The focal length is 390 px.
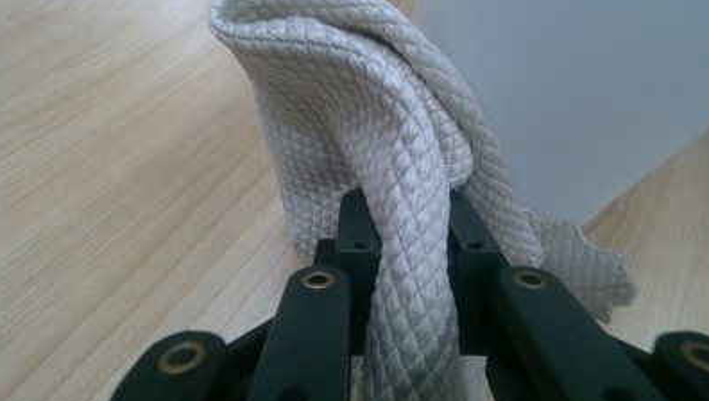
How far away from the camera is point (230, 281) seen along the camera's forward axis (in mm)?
139

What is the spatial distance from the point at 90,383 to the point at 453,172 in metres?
0.128

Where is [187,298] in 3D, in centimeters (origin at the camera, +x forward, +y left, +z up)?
(13.6, 5.8, -3.4)

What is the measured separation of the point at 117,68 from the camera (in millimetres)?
181

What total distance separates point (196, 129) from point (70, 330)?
0.087 meters

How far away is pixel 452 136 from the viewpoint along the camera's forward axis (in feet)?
0.291

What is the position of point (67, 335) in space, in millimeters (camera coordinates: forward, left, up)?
(128, 94, -44)

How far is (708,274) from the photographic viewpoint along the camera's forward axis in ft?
0.486

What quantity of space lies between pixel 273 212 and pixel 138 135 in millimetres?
69

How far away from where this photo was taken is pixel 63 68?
0.588 feet

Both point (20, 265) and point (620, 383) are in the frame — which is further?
point (20, 265)

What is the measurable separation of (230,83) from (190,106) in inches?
0.83

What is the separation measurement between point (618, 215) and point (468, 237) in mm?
118

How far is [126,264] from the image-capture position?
0.458 feet

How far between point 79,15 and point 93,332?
16.2 centimetres

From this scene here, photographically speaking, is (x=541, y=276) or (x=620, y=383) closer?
(x=620, y=383)

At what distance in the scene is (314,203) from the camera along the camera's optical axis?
0.376 ft

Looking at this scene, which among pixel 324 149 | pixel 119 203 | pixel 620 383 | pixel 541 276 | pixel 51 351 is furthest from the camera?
pixel 119 203

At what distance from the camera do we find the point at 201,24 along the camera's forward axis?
198mm

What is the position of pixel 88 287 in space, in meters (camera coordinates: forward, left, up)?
(0.135, 0.092, -0.030)

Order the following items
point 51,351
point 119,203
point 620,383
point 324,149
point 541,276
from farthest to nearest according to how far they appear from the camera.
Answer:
1. point 119,203
2. point 51,351
3. point 324,149
4. point 541,276
5. point 620,383

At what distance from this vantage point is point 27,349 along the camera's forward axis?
12.5cm
